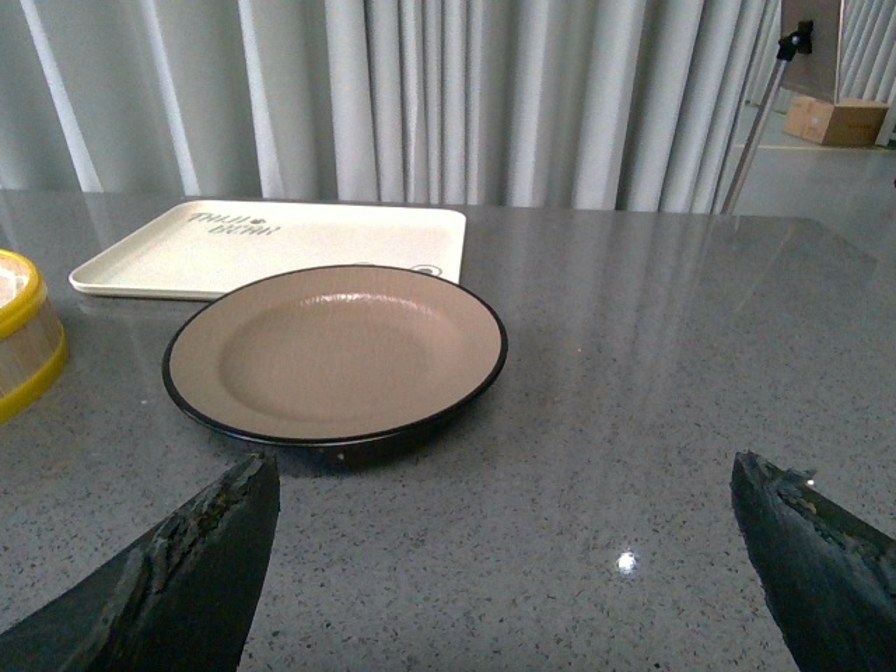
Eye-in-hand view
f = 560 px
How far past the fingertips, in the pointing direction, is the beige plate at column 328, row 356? 26.3cm
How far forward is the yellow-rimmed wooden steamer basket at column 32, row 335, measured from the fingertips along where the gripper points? 25.5cm
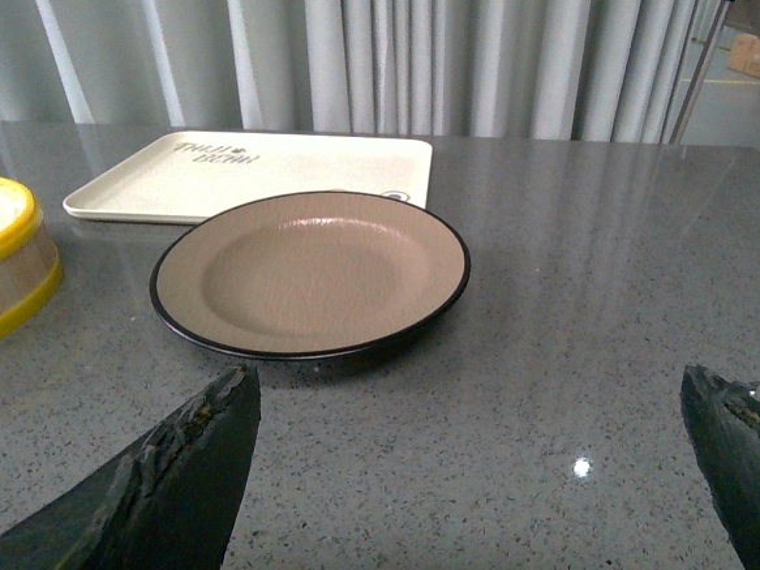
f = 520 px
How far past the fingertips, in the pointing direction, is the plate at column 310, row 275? 26.4cm
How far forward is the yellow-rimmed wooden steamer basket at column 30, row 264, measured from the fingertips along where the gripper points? 25.3cm
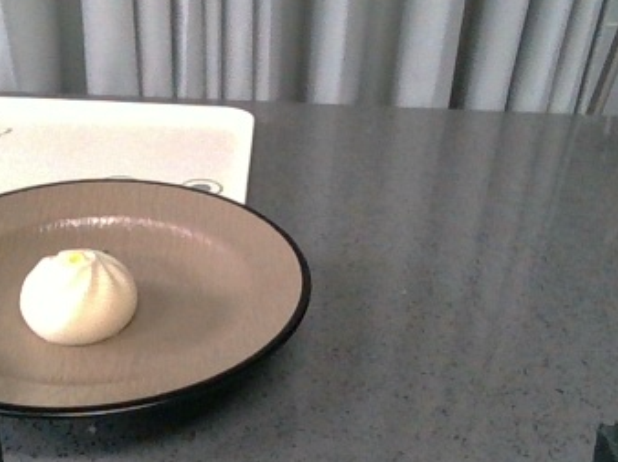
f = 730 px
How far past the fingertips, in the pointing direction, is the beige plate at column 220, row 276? 27.4cm
